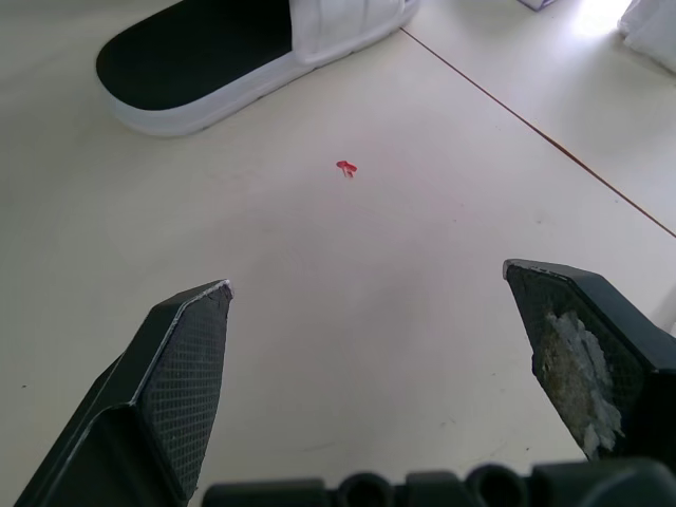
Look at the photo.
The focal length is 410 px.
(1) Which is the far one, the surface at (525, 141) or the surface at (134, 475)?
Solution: The surface at (525, 141).
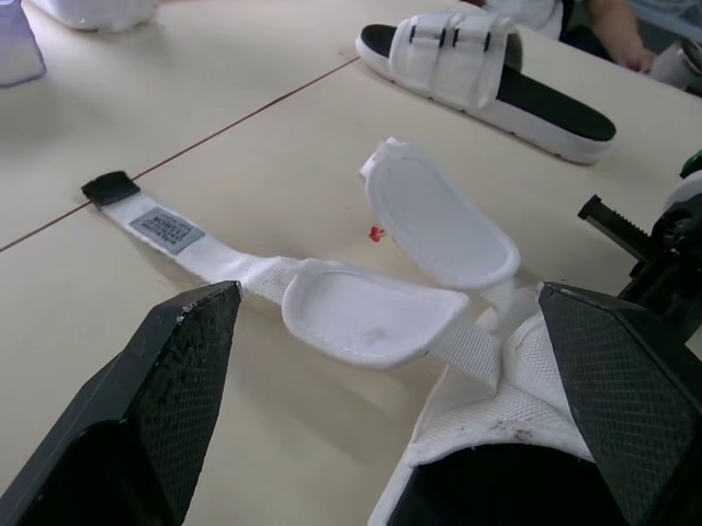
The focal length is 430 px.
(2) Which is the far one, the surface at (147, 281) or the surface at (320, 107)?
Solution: The surface at (320, 107).
